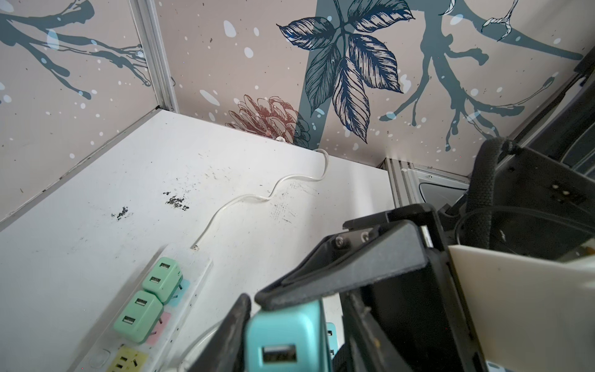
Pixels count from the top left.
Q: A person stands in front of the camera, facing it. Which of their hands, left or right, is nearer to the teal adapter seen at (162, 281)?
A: Right.
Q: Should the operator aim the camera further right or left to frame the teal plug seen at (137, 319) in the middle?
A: Left.
